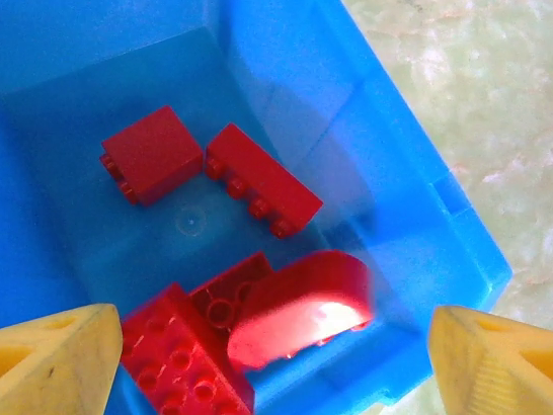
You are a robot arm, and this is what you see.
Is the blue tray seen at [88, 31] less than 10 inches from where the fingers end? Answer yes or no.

yes

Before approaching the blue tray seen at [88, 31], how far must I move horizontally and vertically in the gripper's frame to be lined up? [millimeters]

left 100, then up 37

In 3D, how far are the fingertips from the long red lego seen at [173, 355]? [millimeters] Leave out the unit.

79

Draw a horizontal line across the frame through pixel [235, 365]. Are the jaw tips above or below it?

above

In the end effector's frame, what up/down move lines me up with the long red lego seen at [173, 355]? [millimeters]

down 62

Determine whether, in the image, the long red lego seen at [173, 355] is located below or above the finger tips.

below

